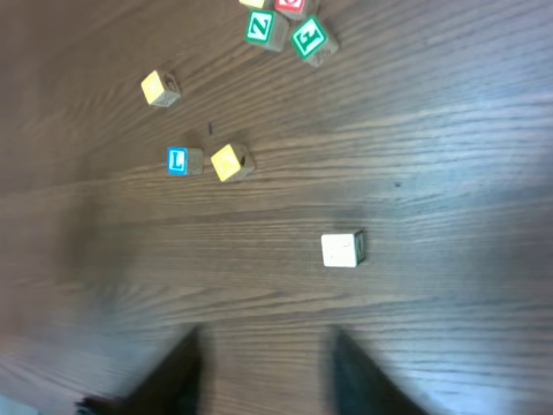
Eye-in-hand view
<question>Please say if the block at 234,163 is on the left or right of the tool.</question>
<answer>left</answer>
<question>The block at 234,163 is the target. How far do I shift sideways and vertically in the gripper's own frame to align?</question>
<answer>left: 0.035 m, then down: 0.052 m</answer>
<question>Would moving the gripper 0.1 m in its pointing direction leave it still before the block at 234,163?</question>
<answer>yep</answer>
